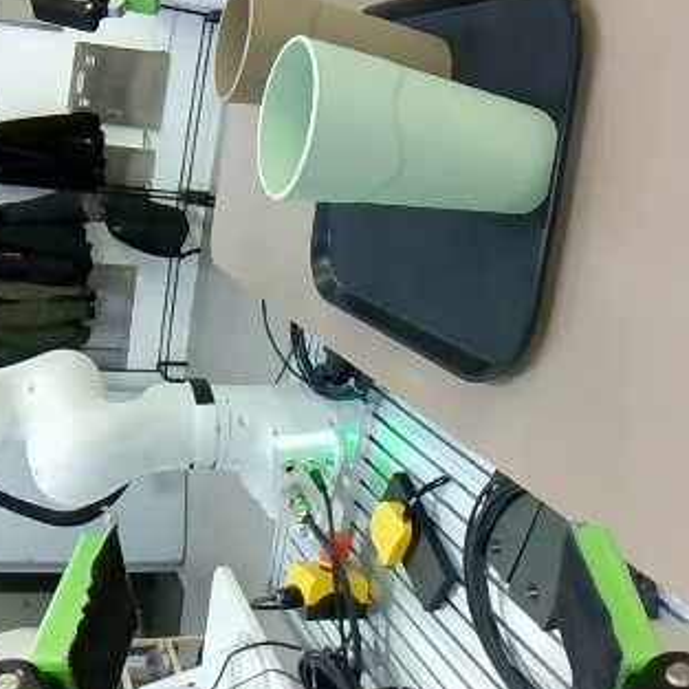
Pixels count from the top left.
Question: Any idea how wide the mint cup seen at [359, 128] is?
A. 6.1 inches
B. 3.0 inches
C. 4.2 inches
D. 8.7 inches
Answer: B. 3.0 inches

Question: Roughly how far is the brown cup seen at [263, 18] from the mint cup seen at [359, 128] in the actual scene?
A. 1.4 inches
B. 3.0 inches
C. 6.2 inches
D. 12.8 inches
Answer: C. 6.2 inches

Question: I'm curious how long the mint cup seen at [359, 128] is.
A. 3.9 inches
B. 6.7 inches
Answer: B. 6.7 inches

